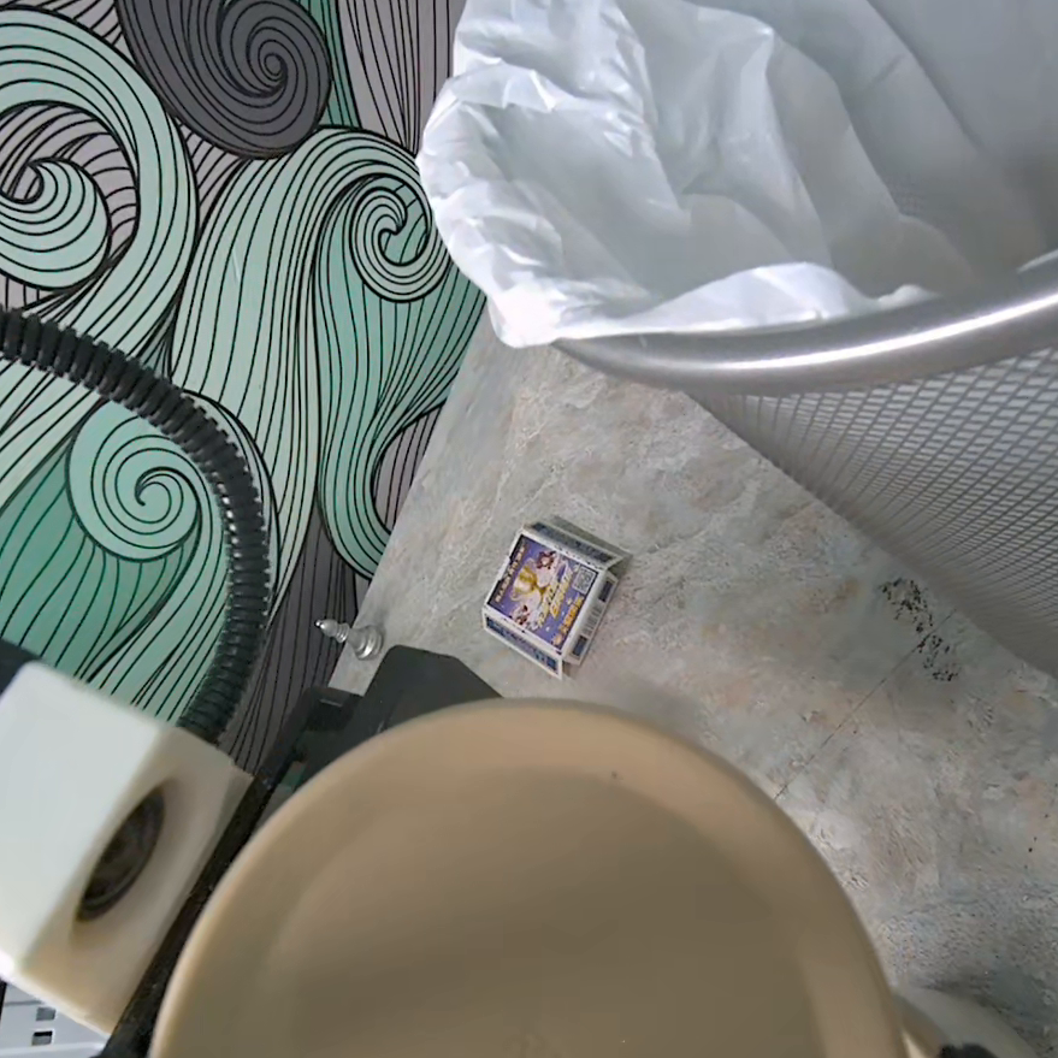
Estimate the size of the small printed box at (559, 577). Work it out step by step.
Physical size ≈ 8.7 cm
Edge pixels: (521, 654), (582, 532)
Size in pixels = √((582 - 521)² + (654 - 532)²) = 136 px
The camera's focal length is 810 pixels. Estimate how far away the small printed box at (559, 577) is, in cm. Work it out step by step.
Distance = focal length × physical size / size in pixels = 810 × 8.7 / 136 = 51.8 cm
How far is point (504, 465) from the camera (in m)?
0.648
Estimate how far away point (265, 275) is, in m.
0.679
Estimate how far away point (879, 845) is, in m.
0.365
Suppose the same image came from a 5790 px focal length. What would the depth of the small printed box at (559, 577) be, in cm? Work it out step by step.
Distance = focal length × physical size / size in pixels = 5790 × 8.7 / 136 = 370.4 cm
